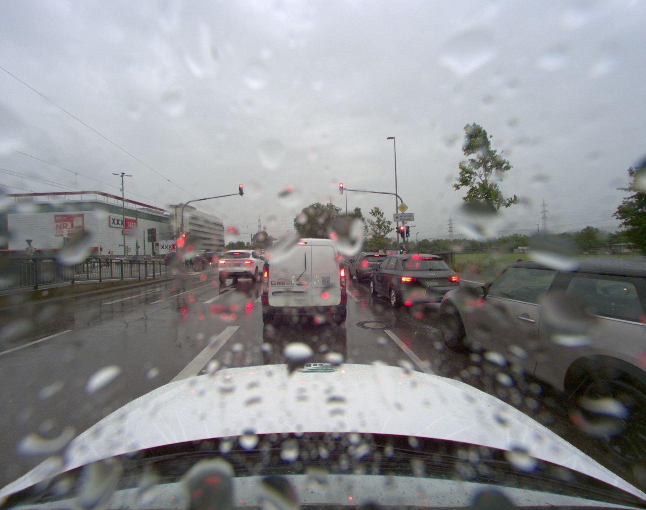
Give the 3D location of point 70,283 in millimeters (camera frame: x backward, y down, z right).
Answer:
(-10429, 1042, -9164)

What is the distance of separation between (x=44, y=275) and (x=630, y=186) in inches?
1868

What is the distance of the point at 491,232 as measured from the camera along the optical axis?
16.9m

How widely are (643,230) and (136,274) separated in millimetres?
44959

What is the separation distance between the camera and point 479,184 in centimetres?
1752

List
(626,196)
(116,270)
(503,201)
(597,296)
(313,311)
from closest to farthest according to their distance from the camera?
(597,296), (313,311), (116,270), (503,201), (626,196)

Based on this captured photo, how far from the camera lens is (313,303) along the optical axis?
584cm

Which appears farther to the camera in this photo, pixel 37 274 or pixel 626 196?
pixel 626 196

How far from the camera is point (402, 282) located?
7.54 m

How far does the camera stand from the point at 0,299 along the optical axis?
7.63 metres

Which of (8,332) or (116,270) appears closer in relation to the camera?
(8,332)

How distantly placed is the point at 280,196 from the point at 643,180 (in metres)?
40.7

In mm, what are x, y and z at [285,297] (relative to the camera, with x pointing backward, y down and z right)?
(-5815, 820, -738)

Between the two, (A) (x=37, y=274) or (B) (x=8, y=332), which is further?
(A) (x=37, y=274)

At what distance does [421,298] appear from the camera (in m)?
7.35

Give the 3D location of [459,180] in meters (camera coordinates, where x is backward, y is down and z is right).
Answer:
(-17.50, -4.21, 7.79)

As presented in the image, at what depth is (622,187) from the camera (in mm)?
32730

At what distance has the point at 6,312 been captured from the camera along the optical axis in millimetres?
7347

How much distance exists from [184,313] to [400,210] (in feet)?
60.0

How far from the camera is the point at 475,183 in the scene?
16994mm

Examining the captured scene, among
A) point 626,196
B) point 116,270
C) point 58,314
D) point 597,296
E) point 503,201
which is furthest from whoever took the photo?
point 626,196

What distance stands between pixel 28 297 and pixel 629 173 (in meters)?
47.2

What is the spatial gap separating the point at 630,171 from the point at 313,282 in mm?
41535
